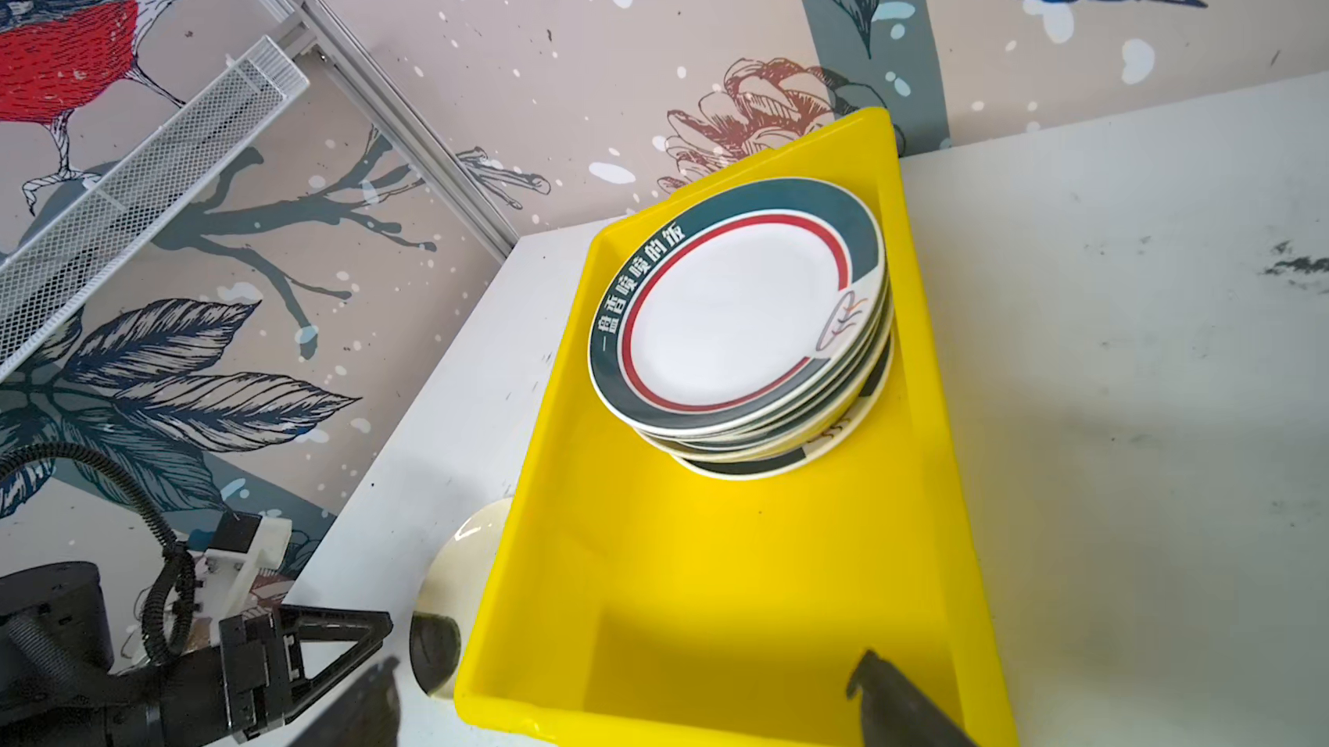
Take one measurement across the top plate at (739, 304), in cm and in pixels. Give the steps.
Actual span ≈ 19.5 cm
Edge pixels: (592, 379), (880, 235)
Apparent span = √((880 - 592)² + (379 - 235)²) = 322 px
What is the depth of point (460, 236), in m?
0.828
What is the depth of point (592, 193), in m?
0.704
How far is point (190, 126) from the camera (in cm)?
54.7
